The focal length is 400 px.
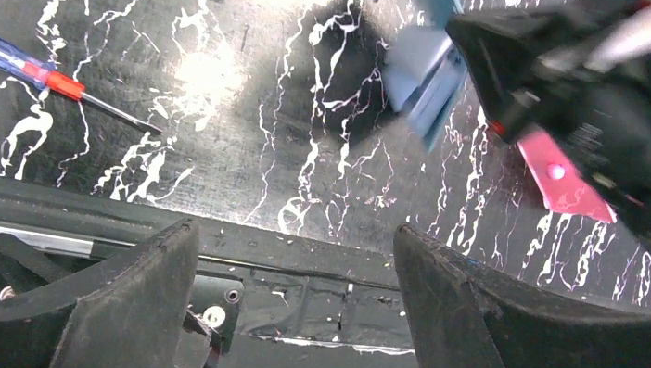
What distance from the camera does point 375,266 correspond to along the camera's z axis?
0.426 meters

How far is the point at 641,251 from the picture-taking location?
0.646 metres

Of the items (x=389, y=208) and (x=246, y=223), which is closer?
(x=246, y=223)

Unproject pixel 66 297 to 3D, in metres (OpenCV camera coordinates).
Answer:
(-0.051, 0.022, 0.075)

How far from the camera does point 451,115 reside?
448mm

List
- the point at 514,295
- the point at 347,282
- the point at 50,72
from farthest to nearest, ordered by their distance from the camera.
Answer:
the point at 347,282
the point at 50,72
the point at 514,295

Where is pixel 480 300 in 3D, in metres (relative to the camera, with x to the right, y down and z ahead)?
(0.031, 0.023, 0.082)

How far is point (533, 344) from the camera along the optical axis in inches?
2.52

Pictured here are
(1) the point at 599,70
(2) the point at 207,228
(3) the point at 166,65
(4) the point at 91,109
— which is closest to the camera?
(1) the point at 599,70

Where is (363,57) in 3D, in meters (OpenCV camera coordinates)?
(0.037, -0.123, 0.392)

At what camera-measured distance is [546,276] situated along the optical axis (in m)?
0.549

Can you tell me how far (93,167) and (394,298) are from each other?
0.323 meters

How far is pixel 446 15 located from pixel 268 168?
0.619 feet

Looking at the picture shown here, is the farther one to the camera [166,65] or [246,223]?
[246,223]

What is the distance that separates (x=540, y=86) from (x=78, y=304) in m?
0.223

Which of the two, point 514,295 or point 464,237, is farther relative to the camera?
point 464,237

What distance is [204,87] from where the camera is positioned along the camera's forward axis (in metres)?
0.327

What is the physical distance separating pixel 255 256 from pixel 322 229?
69mm

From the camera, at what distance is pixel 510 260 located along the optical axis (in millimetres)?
514

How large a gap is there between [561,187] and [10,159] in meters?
0.562

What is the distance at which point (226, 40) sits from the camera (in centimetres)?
33.1

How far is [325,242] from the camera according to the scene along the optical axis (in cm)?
39.5

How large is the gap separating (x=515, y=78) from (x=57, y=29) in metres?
0.310
